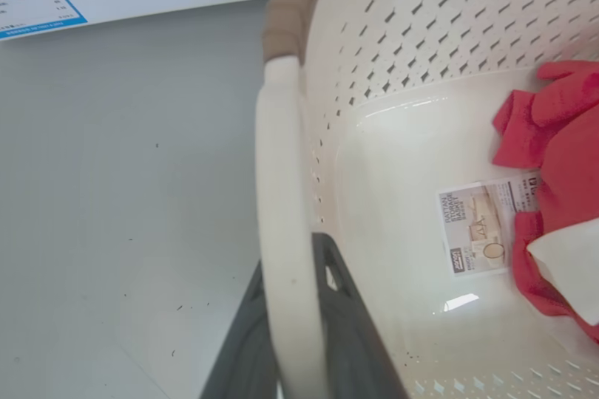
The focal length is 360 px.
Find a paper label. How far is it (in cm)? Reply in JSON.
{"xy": [481, 205], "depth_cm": 22.5}
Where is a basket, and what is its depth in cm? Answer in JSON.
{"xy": [402, 44], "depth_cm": 18.3}
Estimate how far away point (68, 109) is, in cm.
21.8
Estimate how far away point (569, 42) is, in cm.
20.4
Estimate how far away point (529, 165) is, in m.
0.220
